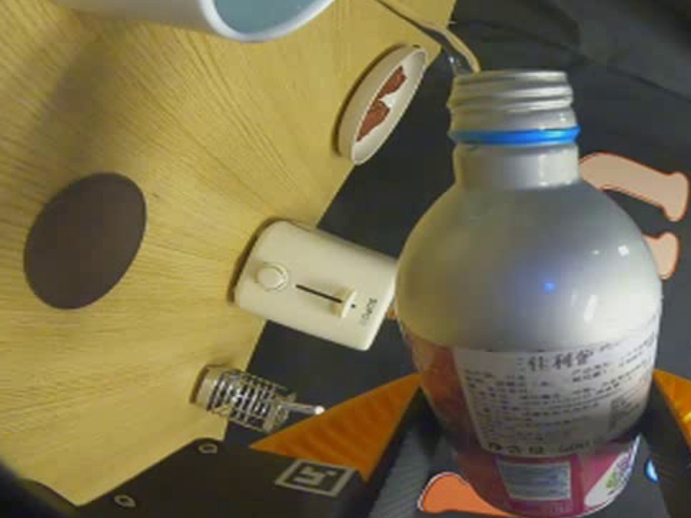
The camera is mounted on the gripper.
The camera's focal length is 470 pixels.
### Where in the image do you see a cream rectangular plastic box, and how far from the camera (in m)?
[316, 284], 0.552 m

